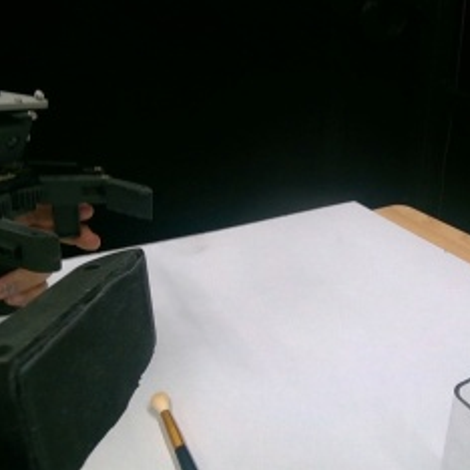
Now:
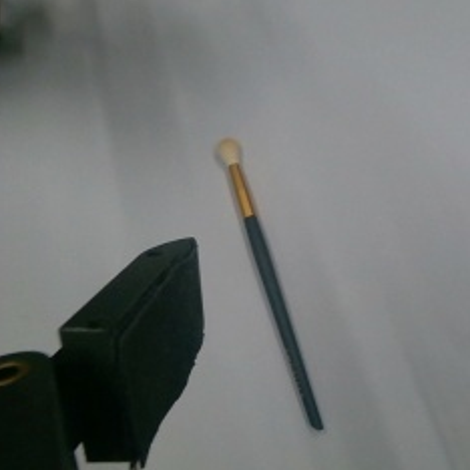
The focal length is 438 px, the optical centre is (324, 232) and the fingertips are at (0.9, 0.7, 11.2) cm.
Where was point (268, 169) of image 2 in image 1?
[193, 410]
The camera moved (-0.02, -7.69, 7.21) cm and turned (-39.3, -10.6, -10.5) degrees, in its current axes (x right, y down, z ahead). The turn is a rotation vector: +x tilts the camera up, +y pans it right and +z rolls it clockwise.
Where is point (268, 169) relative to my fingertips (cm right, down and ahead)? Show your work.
In image 1: (193, 410)
Lens distortion: small
Without the rotation = (193, 410) rotated by (39.3, 10.6, 10.5) degrees = (281, 78)
Disparity in y = 78 - 169 = -91 px
Pixels from centre = 78 - 232 = -154 px
Depth = (focal length · move down - pixels from centre · move ahead) / disparity = (438 · (-7.69) - (-154) · 7.21) / (-91) = (-3368.22 - (-1110.34)) / (-91) = -2257.88 / (-91) = 24.8 cm
Right of the camera = (x - centre x) · depth / focal length = (268 - 324) · 24.8 / 438 = -3.2 cm
Down from the camera = (y - centre y) · depth / focal length = (169 - 232) · 24.8 / 438 = -3.6 cm
From the fingertips = (right, down, depth) - fingertips = (-3.2, -3.6, 24.8) - (0.9, 0.7, 11.2) = (-4.1, -4.3, 13.6) cm
Between the fingers? no
